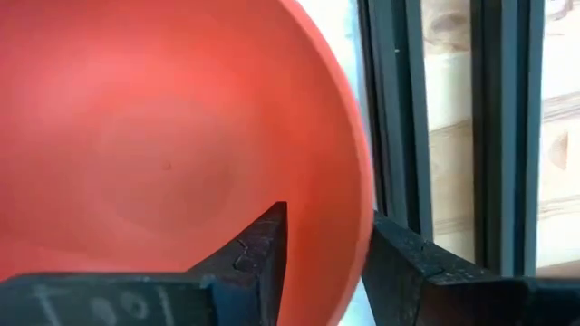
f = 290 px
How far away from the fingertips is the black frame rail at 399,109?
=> 7.9cm
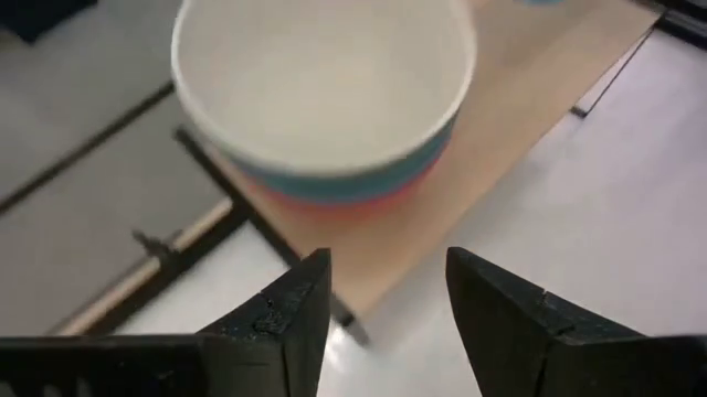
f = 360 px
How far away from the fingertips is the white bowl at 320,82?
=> 13.8cm
